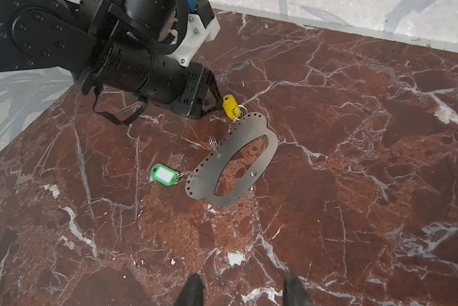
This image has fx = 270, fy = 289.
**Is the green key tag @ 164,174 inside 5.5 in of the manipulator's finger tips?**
No

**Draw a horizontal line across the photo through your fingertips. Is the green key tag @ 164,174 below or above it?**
Above

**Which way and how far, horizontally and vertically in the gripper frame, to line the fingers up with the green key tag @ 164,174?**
Left by 4.1 in / down by 5.7 in

